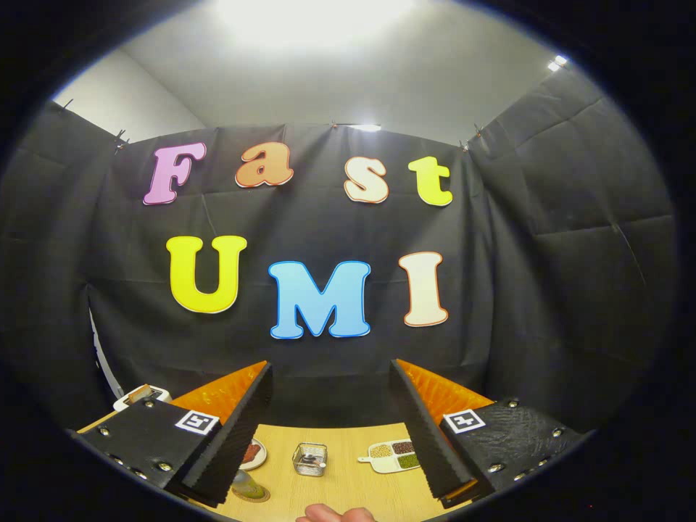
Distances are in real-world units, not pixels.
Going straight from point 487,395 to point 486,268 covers 575 millimetres.
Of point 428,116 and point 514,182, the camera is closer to point 514,182.
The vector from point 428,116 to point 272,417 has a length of 2318 millimetres.
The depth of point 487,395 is 658 millimetres.
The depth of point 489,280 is 785 millimetres.
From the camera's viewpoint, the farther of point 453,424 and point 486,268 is point 486,268.
